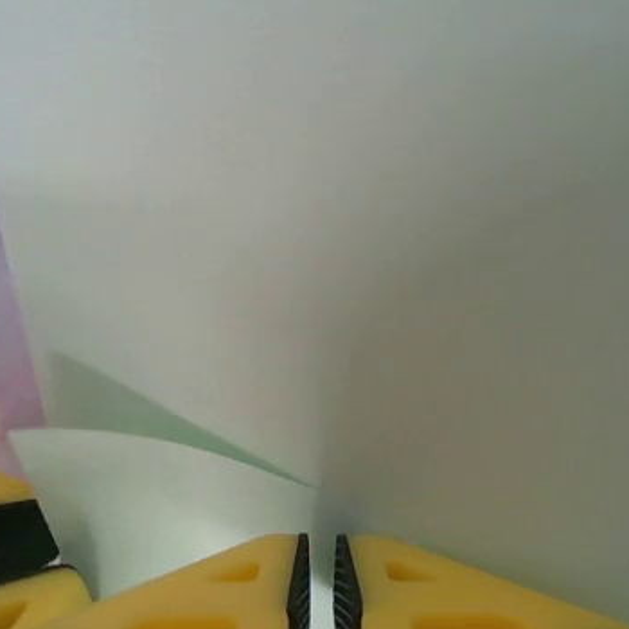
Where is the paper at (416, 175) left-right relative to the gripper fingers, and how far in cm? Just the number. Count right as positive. 1
